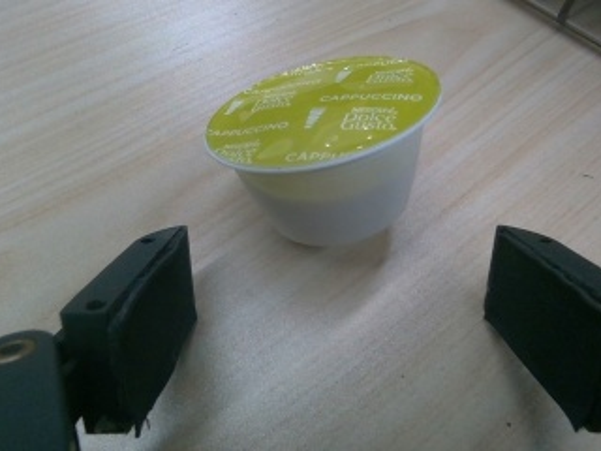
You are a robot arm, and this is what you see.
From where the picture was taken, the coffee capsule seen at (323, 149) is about 3.1 inches away.
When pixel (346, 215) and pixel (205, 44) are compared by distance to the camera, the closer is pixel (346, 215).
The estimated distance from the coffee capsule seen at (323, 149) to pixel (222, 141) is 0.9 inches.
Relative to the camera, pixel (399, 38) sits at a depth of 6.3 inches.
